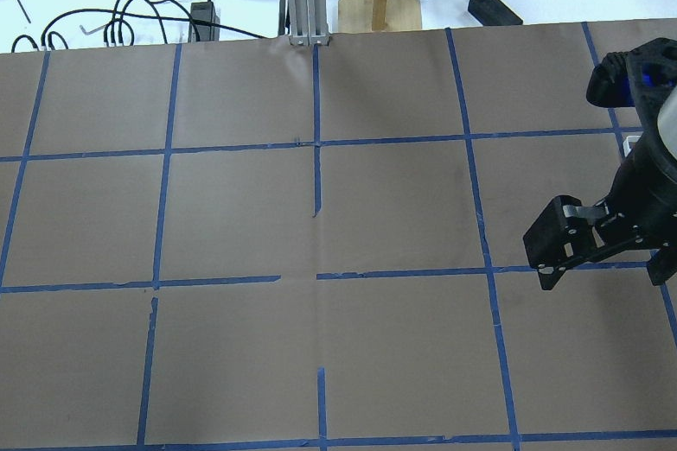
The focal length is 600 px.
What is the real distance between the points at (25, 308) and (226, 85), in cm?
49.3
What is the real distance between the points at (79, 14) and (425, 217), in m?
0.853
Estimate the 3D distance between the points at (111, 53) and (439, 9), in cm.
63.7
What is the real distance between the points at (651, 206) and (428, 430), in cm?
48.1
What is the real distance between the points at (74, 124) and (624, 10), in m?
1.043
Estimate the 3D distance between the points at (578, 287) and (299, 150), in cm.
47.1
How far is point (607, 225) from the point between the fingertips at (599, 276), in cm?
10.6
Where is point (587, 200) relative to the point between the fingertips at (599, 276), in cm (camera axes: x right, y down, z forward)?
-5.2, -5.1, -8.9
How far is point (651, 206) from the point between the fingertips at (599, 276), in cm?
14.4
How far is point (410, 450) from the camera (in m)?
0.776
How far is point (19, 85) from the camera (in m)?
1.076
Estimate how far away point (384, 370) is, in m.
0.825
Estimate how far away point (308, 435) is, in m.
0.789
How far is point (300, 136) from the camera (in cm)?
98.8
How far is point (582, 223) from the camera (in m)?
0.422
